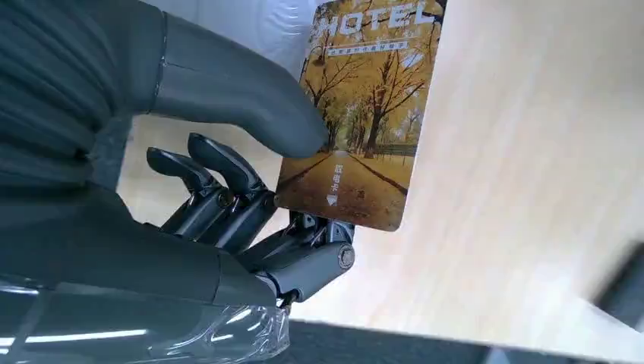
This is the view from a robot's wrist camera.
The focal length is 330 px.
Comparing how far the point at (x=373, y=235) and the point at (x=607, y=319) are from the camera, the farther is the point at (x=607, y=319).
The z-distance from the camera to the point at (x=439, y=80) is 22.1 cm.
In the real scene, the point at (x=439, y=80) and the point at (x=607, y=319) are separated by 31.5 cm, point to point.
